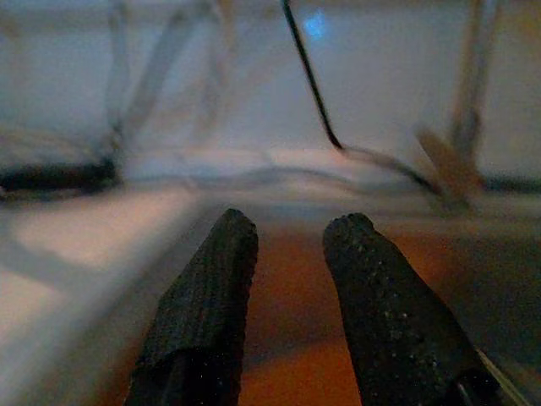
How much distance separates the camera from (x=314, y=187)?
38.5 centimetres

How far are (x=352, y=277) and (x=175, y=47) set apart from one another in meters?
0.363

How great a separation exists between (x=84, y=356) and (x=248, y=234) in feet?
0.431

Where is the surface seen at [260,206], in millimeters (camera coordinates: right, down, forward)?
(-8, 8, 337)

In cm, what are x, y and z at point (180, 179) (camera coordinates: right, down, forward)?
(-10.8, -2.4, 41.6)

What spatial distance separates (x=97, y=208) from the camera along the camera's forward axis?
1.150ft

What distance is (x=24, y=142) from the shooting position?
446 mm

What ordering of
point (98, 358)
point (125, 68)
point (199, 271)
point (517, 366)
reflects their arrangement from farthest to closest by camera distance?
point (125, 68) > point (517, 366) > point (98, 358) > point (199, 271)

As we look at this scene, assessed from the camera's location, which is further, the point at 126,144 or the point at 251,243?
the point at 126,144

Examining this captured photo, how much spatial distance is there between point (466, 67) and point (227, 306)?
34.7cm

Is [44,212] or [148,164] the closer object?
[44,212]

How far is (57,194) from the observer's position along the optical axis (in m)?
0.388

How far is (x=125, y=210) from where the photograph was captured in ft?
1.133

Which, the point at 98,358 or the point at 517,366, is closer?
the point at 98,358

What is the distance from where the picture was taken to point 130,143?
0.419 metres

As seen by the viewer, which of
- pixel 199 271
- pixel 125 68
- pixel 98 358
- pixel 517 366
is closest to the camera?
pixel 199 271

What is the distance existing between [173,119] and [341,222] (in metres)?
0.349

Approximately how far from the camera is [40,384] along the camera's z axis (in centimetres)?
15.1

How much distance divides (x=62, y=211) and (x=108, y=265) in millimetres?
138

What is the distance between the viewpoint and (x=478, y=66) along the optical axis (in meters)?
0.300

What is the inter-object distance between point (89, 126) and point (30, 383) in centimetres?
34.1

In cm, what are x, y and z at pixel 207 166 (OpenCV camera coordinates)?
(-7.4, -4.0, 41.1)

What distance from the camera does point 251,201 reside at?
13.82 inches
